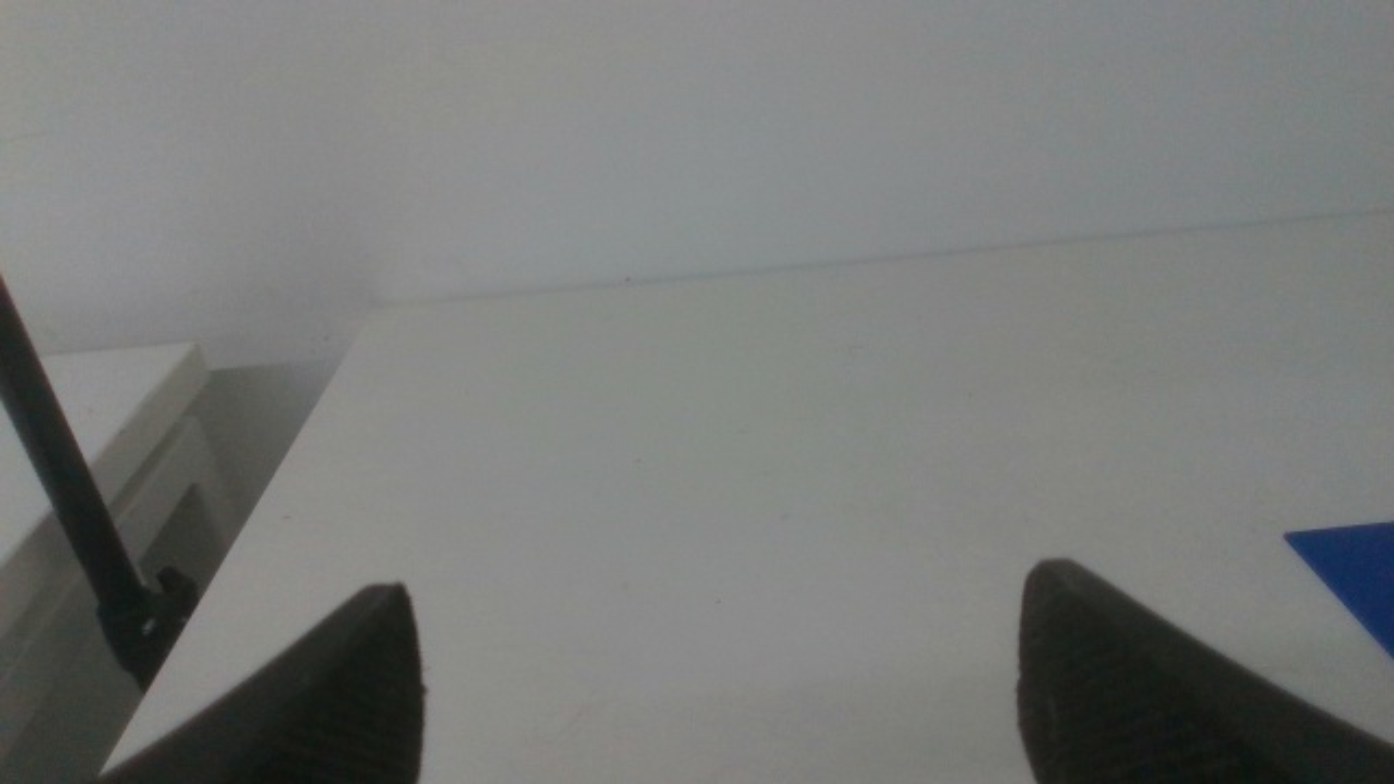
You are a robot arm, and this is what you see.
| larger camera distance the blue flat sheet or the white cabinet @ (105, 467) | The white cabinet |
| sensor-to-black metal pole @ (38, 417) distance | 41.1 cm |
